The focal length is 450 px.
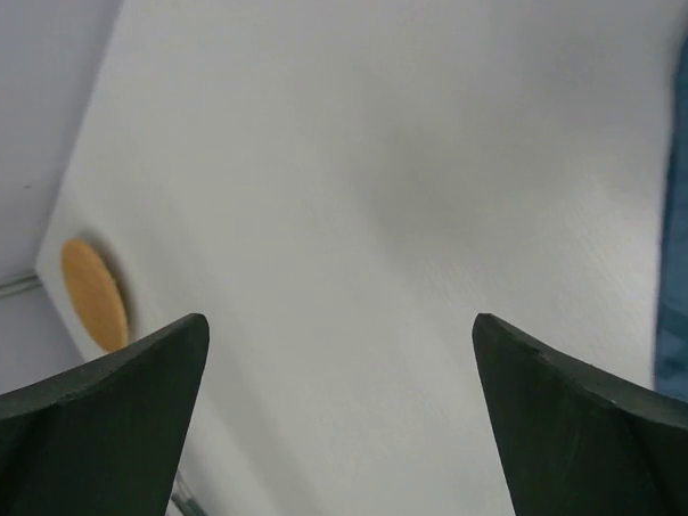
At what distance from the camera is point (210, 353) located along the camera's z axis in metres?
0.52

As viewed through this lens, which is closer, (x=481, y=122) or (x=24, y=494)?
(x=24, y=494)

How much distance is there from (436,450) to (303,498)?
22.0 cm

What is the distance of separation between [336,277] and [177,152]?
212mm

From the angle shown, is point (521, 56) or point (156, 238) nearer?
point (521, 56)

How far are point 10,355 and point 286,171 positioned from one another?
780mm

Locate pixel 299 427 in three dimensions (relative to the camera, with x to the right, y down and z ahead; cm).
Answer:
(-4.5, 17.0, 44.7)

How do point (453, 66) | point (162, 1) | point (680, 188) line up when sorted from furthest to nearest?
1. point (162, 1)
2. point (453, 66)
3. point (680, 188)

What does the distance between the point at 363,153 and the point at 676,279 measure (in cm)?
18.7

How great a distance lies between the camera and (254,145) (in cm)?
36.0

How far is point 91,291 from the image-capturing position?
2.176 ft

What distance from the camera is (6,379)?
0.80 metres

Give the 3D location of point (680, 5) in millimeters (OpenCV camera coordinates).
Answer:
(137, -103, 178)

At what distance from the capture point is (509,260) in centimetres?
25.5

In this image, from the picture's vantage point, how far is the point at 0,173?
0.56 meters

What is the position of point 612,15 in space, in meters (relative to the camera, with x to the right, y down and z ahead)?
(0.118, -0.107, 0.192)

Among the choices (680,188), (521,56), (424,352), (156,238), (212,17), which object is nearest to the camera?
(680,188)

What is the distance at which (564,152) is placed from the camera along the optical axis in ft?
0.72

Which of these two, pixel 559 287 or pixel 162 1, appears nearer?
pixel 559 287

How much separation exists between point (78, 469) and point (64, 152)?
632 millimetres

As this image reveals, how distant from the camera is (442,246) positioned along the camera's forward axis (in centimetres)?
28.1

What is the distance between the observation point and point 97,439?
8.3 centimetres

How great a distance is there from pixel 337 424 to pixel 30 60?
46.0cm
